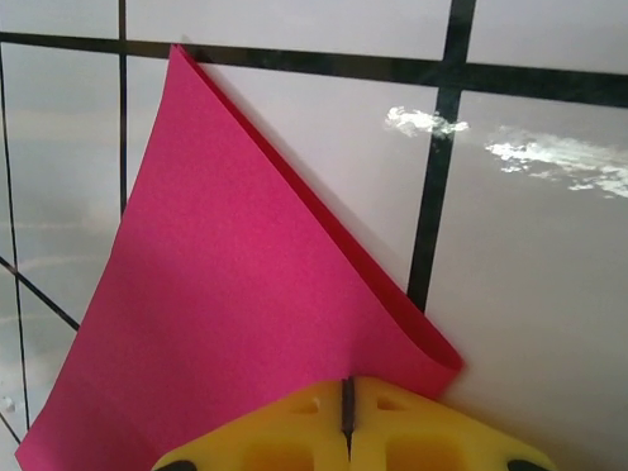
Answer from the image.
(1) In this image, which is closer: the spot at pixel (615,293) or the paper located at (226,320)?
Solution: spot at pixel (615,293)
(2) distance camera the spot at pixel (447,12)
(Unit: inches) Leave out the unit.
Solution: 2.8
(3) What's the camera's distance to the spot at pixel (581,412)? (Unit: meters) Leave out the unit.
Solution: 0.067
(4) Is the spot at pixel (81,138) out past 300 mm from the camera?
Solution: No
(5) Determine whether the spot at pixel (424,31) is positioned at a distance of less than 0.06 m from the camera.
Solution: No
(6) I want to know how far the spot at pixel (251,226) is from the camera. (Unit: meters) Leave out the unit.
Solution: 0.108
